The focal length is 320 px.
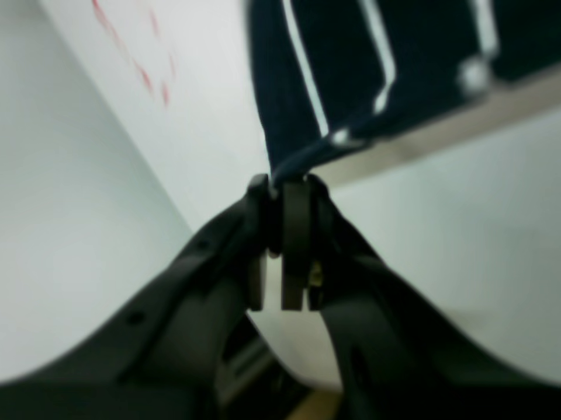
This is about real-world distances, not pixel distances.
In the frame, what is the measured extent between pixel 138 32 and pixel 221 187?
16.4cm

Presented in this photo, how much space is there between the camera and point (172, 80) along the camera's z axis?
293 millimetres

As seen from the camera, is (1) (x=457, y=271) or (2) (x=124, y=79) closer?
(1) (x=457, y=271)

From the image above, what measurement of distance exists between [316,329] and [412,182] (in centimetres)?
20.5

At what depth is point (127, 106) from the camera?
41.3 cm

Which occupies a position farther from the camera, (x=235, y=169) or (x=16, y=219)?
(x=16, y=219)

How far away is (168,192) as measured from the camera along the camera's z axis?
472mm

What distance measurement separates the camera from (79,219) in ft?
1.518

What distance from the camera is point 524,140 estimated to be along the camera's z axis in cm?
11.7

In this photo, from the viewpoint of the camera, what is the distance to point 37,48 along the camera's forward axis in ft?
1.878

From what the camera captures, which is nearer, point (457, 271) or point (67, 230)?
point (457, 271)

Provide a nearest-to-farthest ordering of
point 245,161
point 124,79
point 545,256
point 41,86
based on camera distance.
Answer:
1. point 545,256
2. point 245,161
3. point 124,79
4. point 41,86

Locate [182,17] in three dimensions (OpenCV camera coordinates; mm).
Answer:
(-73, -143, 238)

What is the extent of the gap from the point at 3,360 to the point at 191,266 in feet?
1.514

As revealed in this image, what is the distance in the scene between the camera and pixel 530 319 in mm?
151

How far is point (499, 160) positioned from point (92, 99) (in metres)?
0.604

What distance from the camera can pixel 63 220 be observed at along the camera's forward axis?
457mm

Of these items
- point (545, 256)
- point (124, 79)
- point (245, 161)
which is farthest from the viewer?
point (124, 79)

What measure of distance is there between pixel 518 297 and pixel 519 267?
19 millimetres

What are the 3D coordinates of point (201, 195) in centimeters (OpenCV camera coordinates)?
(-9.2, -1.7, 37.4)

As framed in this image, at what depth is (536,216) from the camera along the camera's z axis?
4.96 inches

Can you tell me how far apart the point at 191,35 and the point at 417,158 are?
190mm

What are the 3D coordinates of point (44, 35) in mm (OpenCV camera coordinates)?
(-435, -321, 585)
